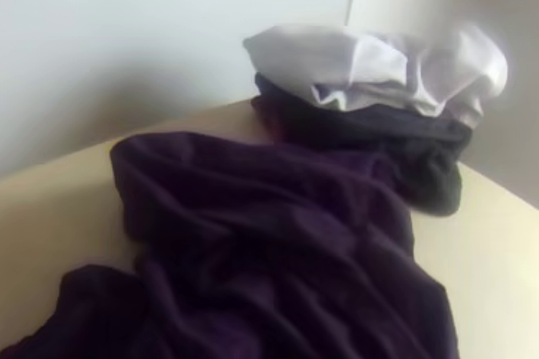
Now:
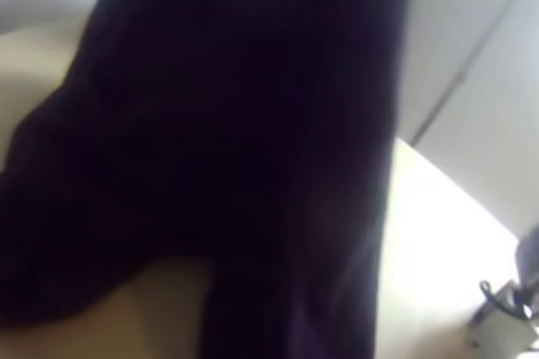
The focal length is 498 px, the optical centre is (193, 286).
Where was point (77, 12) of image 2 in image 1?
[185, 106]
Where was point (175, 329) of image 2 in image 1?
out of view
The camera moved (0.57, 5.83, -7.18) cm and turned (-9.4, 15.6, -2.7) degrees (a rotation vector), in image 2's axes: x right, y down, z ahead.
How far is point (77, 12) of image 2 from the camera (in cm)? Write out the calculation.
Match in image 1: (185, 106)
Lens distortion: too large to triangulate
Depth: about 76.9 cm
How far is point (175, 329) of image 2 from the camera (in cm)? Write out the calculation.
Match in image 1: out of view, so can't triangulate
Depth: about 36.4 cm
